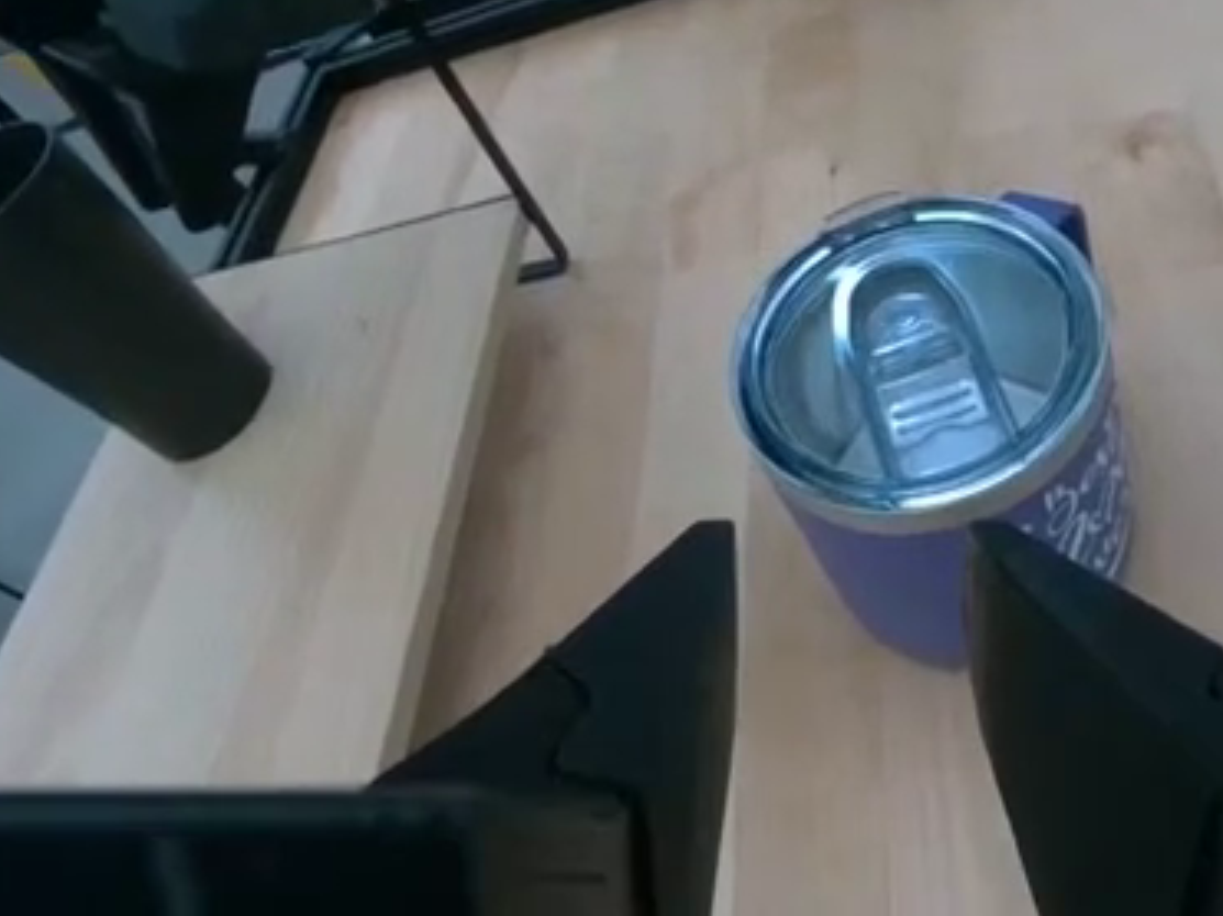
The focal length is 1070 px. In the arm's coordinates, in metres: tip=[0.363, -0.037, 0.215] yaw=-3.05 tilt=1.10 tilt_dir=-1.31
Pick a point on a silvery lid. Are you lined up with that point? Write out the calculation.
Silvery lid: at (937, 429)
Going straight down, the gripper lands: below the picture
Error right in the picture ≈ -0.001 m
Error up in the picture ≈ 0.110 m
Picture right, in the arm's axes = (cos(yaw), sin(yaw)) = (cos(-3.05), sin(-3.05)) = (-0.996, -0.091)
Picture up, in the arm's axes = (-sin(yaw), cos(yaw)) = (0.091, -0.996)
Move = error right × picture right + error up × picture up = -0.001 × (-0.996, -0.091) + 0.110 × (0.091, -0.996) = (0.011, -0.109) m
New position = tip + move = (0.363, -0.037) + (0.011, -0.109) = (0.374, -0.146) m
Length of the move = √(0.011² + (-0.109)²) = 0.110 m
Lined up (within 0.02 m)? 0.110 ≥ 0.02, so no
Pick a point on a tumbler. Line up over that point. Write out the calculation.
Tumbler: at (57, 291)
Going straight down, the gripper lands: below the picture
Error right in the picture ≈ -0.292 m
Error up in the picture ≈ 0.212 m
Picture right, in the arm's axes = (cos(yaw), sin(yaw)) = (cos(-3.05), sin(-3.05)) = (-0.996, -0.091)
Picture up, in the arm's axes = (-sin(yaw), cos(yaw)) = (0.091, -0.996)
Move = error right × picture right + error up × picture up = -0.292 × (-0.996, -0.091) + 0.212 × (0.091, -0.996) = (0.310, -0.185) m
New position = tip + move = (0.363, -0.037) + (0.310, -0.185) = (0.673, -0.222) m
Length of the move = √(0.310² + (-0.185)²) = 0.361 m
Already lined up (within 0.02 m)? 0.361 ≥ 0.02, so no
